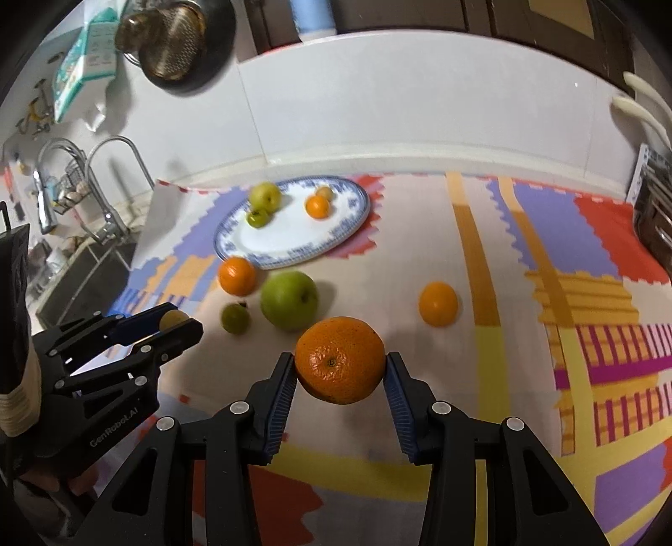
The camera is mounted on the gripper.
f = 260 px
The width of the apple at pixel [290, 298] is 47 mm.
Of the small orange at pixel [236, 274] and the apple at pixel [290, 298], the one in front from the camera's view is the apple.
